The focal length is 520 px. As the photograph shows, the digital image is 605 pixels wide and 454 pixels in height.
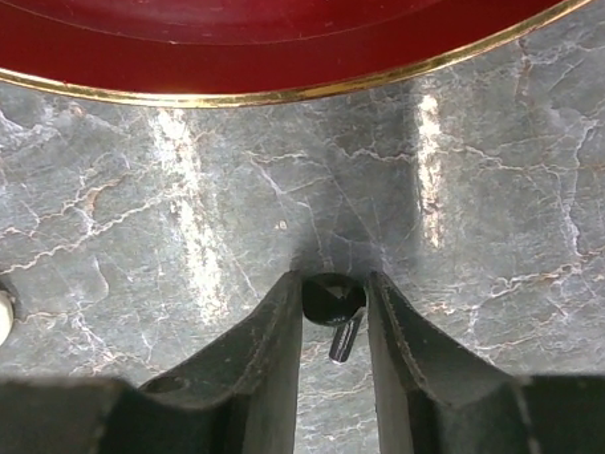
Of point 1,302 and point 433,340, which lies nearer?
point 433,340

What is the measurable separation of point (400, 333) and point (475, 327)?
68mm

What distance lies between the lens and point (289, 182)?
0.142 m

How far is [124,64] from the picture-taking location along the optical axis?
0.114m

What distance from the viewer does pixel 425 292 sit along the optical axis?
0.498 feet

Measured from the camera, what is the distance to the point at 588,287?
14.7 centimetres

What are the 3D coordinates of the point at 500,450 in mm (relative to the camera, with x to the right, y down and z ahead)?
(16, 18, 42)

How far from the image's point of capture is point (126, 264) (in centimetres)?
15.5

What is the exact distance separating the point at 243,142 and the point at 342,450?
110mm

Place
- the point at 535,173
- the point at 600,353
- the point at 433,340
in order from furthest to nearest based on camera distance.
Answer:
the point at 600,353, the point at 535,173, the point at 433,340

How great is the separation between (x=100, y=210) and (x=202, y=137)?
37mm

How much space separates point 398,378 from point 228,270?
0.083 m

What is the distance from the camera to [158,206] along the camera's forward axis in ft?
0.484

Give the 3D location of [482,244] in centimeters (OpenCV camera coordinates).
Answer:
(5.1, 0.5, 14.4)

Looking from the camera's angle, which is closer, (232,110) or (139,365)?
(232,110)

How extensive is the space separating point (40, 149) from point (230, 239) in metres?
0.056

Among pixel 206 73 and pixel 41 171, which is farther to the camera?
pixel 41 171

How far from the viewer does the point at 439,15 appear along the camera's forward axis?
0.110 metres

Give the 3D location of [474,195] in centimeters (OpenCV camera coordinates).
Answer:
(4.7, -0.9, 13.9)

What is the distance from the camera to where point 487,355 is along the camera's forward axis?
15.9 cm

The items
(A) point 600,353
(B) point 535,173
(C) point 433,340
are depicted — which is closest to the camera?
(C) point 433,340

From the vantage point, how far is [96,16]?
0.126 meters
